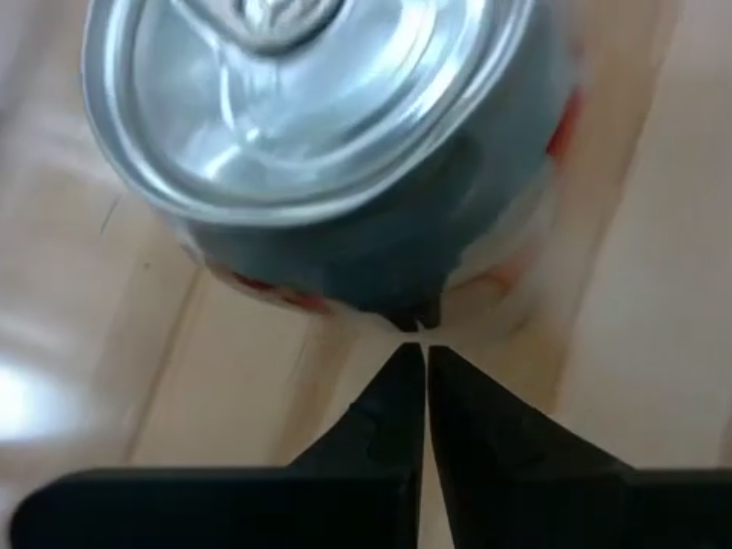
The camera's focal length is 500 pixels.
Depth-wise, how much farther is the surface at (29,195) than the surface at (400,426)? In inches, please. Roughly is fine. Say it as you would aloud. seven inches
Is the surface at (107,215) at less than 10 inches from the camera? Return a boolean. true
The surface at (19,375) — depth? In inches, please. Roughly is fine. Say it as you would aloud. nine inches
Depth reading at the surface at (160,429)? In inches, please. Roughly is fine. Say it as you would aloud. seven inches
